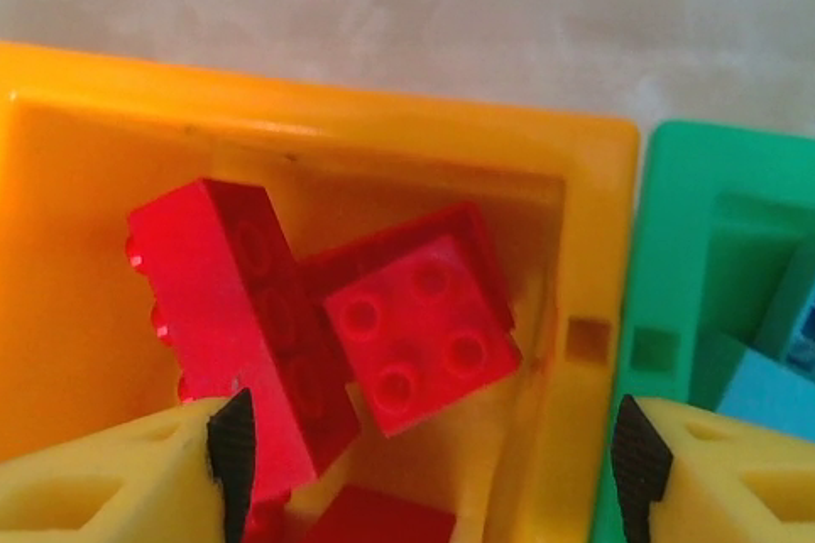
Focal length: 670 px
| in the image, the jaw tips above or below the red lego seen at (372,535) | above |
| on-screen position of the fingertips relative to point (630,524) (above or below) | above |
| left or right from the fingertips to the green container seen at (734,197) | right |
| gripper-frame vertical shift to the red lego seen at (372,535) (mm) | 70 down |
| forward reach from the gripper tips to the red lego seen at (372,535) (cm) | 3 |
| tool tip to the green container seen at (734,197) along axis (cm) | 2 |
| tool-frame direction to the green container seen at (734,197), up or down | up |
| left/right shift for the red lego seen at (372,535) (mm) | 13 to the left |
